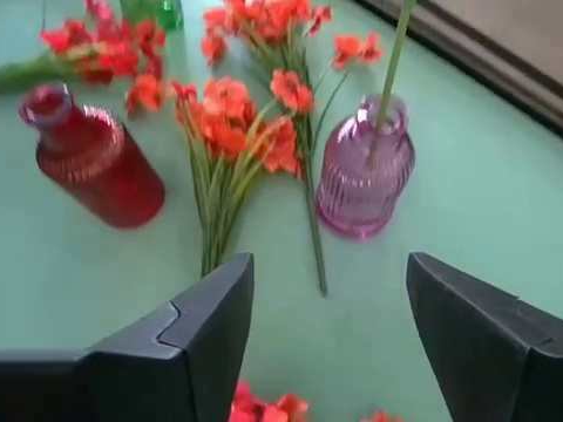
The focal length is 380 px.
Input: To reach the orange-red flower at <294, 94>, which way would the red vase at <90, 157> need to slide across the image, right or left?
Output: Right.
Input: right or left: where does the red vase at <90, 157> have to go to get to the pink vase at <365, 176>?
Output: Right.
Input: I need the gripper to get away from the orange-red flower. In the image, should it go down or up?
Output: Down.
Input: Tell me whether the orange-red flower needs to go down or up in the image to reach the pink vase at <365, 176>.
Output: Down.
